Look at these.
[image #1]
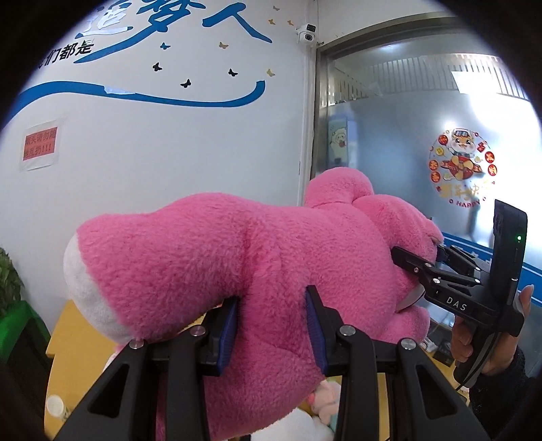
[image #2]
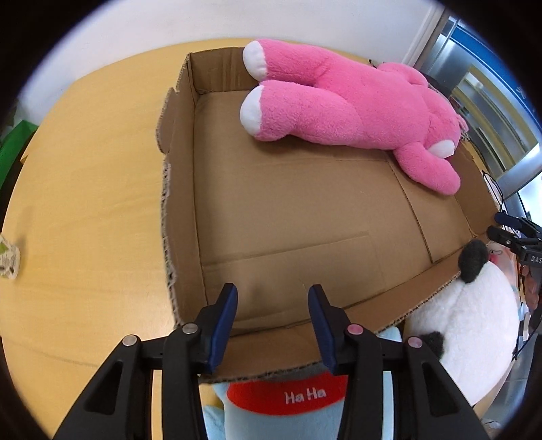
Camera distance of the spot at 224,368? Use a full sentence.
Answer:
The spot at 224,368 appears at a camera distance of 8.2 centimetres.
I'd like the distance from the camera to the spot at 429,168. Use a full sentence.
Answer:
The spot at 429,168 lies at roughly 22.0 centimetres from the camera.
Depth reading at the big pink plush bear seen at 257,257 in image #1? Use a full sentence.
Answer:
Relative to the camera, the big pink plush bear seen at 257,257 in image #1 sits at a depth of 9.9 centimetres.
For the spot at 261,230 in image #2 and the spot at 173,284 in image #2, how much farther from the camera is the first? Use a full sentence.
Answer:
The depth of the spot at 261,230 in image #2 exceeds that of the spot at 173,284 in image #2 by 9.6 centimetres.
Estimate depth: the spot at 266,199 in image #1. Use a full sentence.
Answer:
The spot at 266,199 in image #1 is at a depth of 101.6 centimetres.
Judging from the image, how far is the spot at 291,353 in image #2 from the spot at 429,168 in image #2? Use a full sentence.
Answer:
In the real scene, the spot at 291,353 in image #2 and the spot at 429,168 in image #2 are separated by 29.0 centimetres, point to point.
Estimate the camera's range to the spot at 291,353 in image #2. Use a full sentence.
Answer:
The range from the camera to the spot at 291,353 in image #2 is 9.5 centimetres.
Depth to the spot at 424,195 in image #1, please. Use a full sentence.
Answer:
The picture puts the spot at 424,195 in image #1 at a depth of 64.8 centimetres.
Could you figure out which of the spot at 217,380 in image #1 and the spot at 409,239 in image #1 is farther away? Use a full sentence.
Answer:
From the camera's viewpoint, the farther of the spot at 217,380 in image #1 and the spot at 409,239 in image #1 is the spot at 409,239 in image #1.
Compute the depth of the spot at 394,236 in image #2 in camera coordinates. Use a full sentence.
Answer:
The distance between the lens and the spot at 394,236 in image #2 is 21.2 centimetres.
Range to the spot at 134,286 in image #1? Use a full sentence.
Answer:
The spot at 134,286 in image #1 has a depth from the camera of 6.5 centimetres.
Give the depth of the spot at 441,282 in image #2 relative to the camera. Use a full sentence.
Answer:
The camera sees the spot at 441,282 in image #2 at a depth of 13.1 centimetres.
